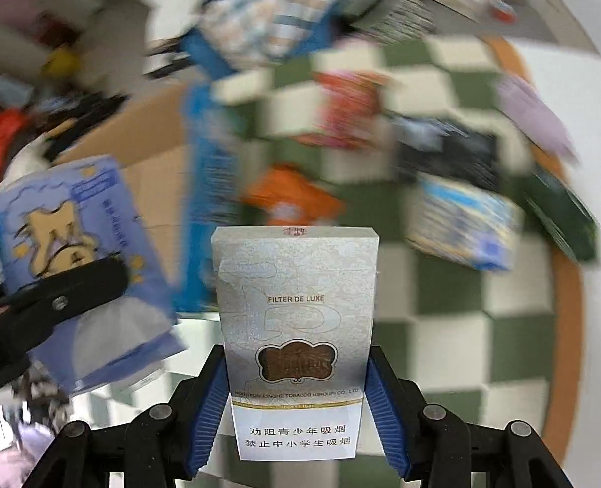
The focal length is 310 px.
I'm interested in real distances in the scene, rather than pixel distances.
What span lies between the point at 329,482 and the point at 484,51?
1.447ft

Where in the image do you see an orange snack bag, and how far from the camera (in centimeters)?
(294, 195), 26.1 centimeters

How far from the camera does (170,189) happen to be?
31.0 centimetres

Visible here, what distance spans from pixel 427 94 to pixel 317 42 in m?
0.698

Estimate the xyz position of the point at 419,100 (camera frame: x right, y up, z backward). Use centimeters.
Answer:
(10.7, 13.1, -24.0)

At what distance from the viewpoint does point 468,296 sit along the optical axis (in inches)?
7.97

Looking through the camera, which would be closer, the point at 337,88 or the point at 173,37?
the point at 337,88

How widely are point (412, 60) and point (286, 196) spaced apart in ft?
0.619

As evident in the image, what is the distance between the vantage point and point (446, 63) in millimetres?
236

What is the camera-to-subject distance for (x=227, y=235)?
9.7cm

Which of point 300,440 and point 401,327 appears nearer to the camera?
point 300,440

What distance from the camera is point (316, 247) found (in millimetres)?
95

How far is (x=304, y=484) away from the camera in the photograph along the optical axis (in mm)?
214

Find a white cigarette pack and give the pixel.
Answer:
(296, 314)

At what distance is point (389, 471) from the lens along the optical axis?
19.3cm

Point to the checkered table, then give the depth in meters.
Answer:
(448, 334), 0.203 meters

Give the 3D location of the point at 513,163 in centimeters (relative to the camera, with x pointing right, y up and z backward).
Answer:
(17.7, 7.2, -20.3)

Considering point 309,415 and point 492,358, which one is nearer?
point 309,415

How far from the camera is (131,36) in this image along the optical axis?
74.94 inches

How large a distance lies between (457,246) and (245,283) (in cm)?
17.0
